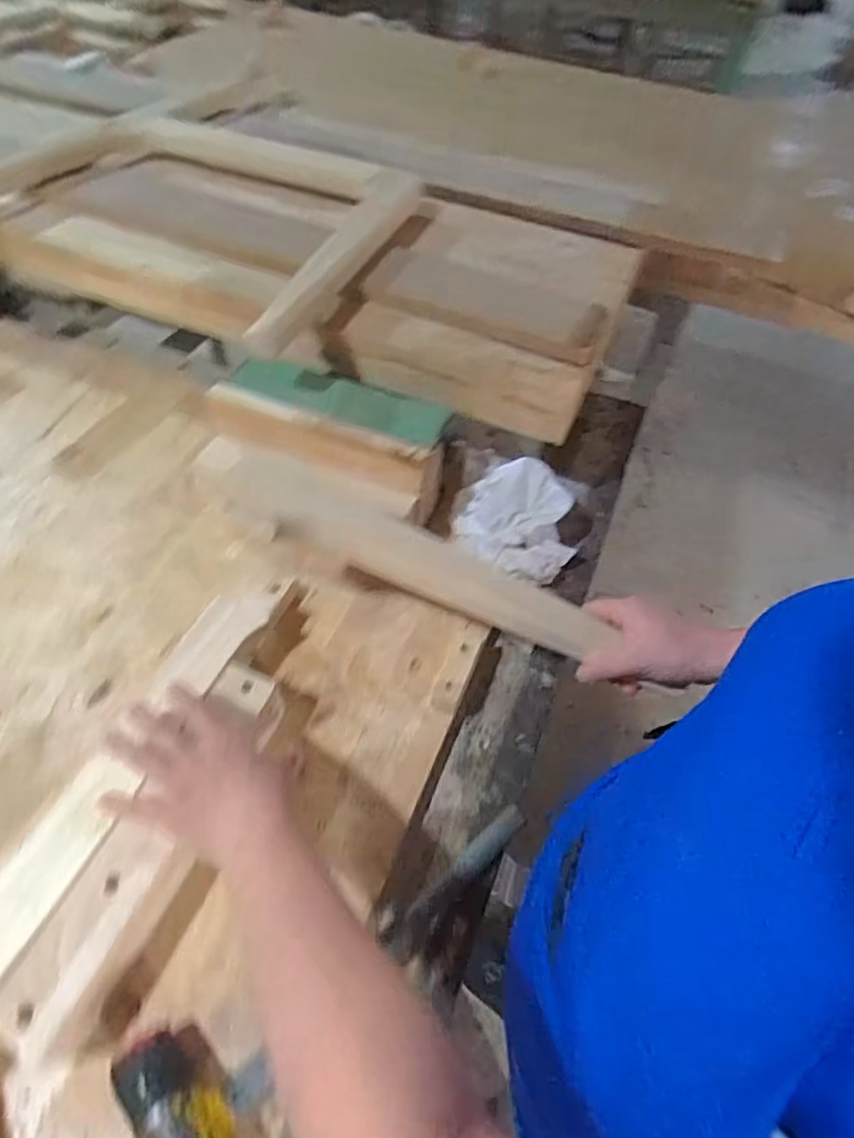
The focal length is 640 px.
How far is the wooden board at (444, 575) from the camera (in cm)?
53.6
